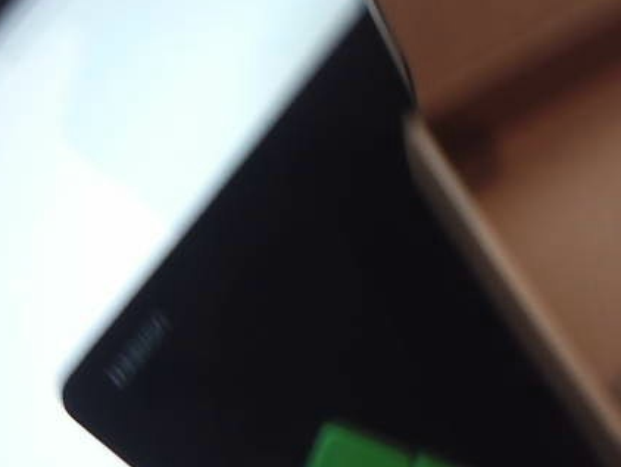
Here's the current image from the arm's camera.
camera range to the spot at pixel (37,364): 30.1 centimetres
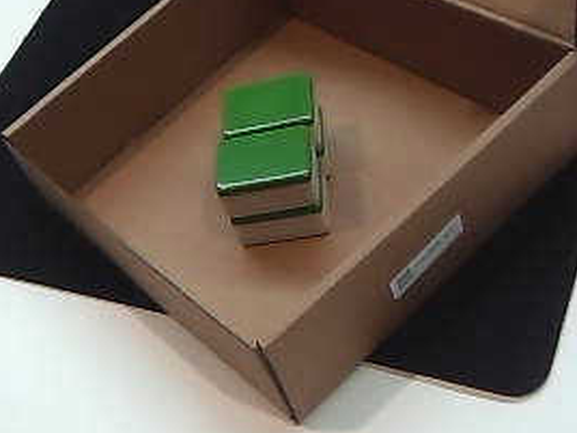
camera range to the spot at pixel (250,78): 54.9 centimetres
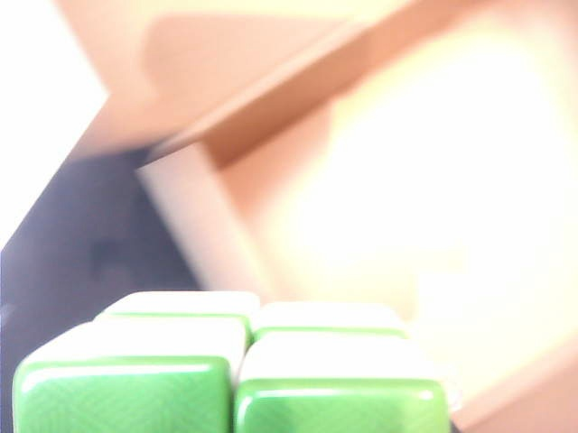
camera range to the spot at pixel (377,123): 21.3 centimetres
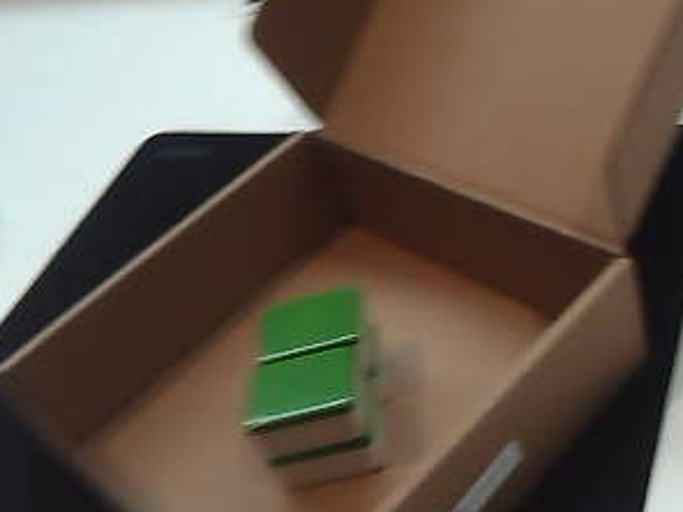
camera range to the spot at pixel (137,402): 50.6 centimetres
